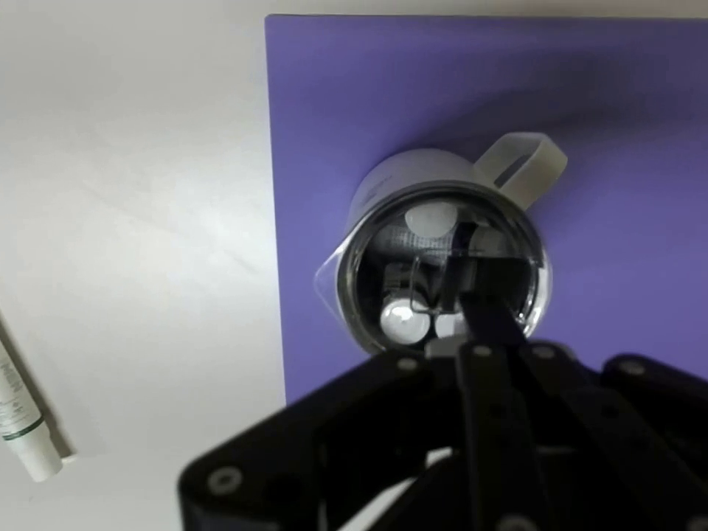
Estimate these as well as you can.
1. Depth to the lid seen at <430, 247>, please. In inches, please.
Approximately 8.9 in.
2. does point <242, 492> exceed 6.8 in in distance from the camera
(Y/N)
N.
3. Identify whichever of point <147, 135> and point <32, 437> lies farther from the camera.
Point <32, 437>.
4. Measure the lid seen at <430, 247> to point <147, 135>, straight line. In inches, please.
Approximately 6.7 in.
